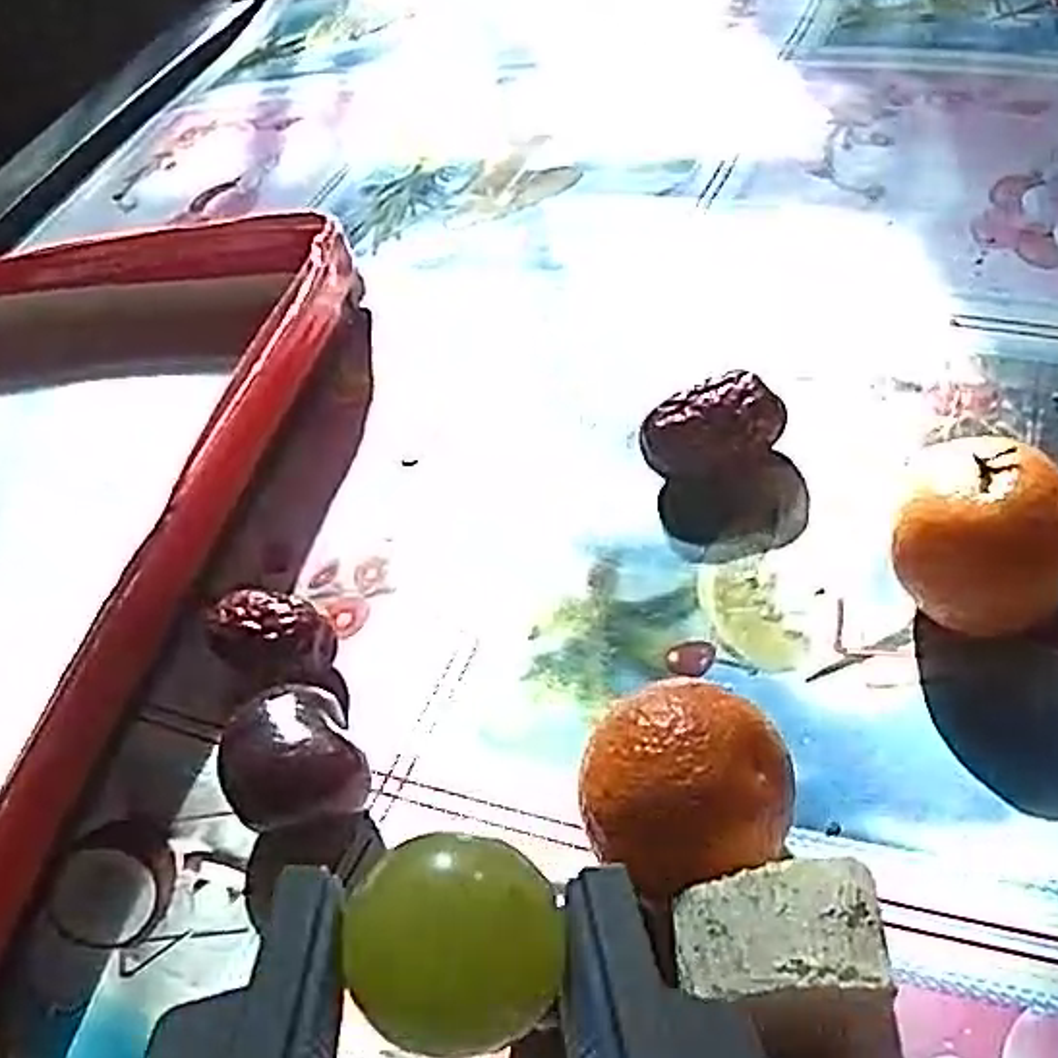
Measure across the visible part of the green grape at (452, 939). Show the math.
Physical size ≈ 2.3 cm
Endpoints: (452, 834), (452, 1057)
Apparent size = 1057 − 834 = 223 px
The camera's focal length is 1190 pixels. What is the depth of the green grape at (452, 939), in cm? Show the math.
Distance = focal length × physical size ÷ apparent size = 1190 × 2.3 ÷ 223 = 12.3 cm
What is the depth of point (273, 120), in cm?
46.2
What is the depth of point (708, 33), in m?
0.401
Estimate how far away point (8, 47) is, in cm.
163.2
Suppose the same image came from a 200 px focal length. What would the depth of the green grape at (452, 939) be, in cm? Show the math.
Distance = focal length × physical size ÷ apparent size = 200 × 2.3 ÷ 223 = 2.1 cm
